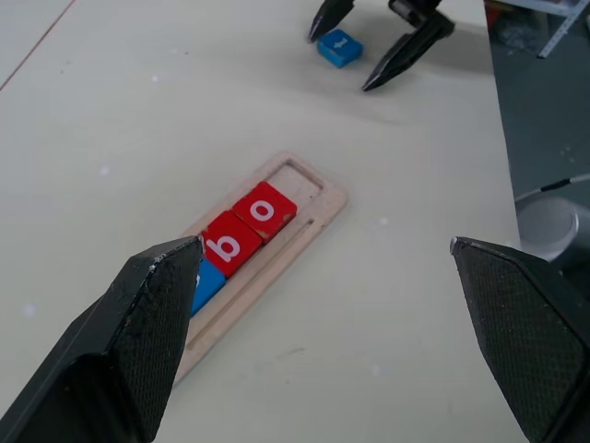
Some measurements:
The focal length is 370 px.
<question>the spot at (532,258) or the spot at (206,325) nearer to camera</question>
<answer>The closer one is the spot at (532,258).</answer>
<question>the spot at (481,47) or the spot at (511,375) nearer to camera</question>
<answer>The closer one is the spot at (511,375).</answer>
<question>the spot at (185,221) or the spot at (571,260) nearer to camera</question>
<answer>The closer one is the spot at (185,221).</answer>
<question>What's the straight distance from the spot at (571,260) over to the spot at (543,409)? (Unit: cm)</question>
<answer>Close to 39.0 centimetres.</answer>
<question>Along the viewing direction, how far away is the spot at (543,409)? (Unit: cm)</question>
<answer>I'd say 6.5 centimetres.</answer>
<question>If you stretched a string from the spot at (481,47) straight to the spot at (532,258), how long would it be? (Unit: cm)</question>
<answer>Roughly 34.1 centimetres in a straight line.</answer>
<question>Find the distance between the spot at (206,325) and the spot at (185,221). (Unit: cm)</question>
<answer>My estimate is 6.5 centimetres.</answer>
